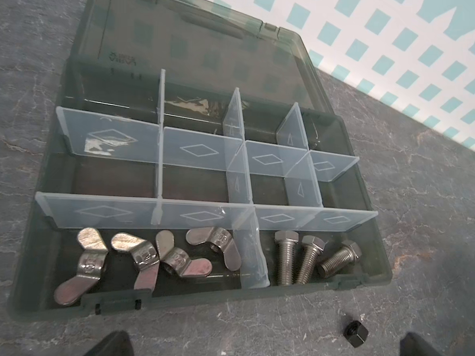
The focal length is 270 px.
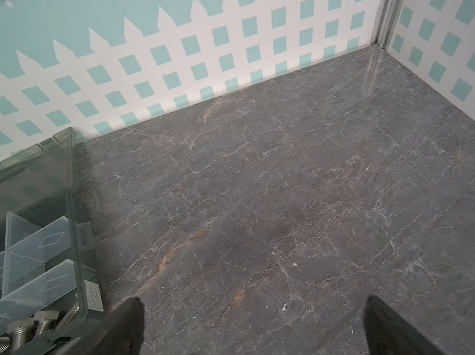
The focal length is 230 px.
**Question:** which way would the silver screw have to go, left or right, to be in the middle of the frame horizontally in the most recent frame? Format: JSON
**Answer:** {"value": "right"}

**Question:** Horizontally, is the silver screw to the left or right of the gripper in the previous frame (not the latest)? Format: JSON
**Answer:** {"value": "right"}

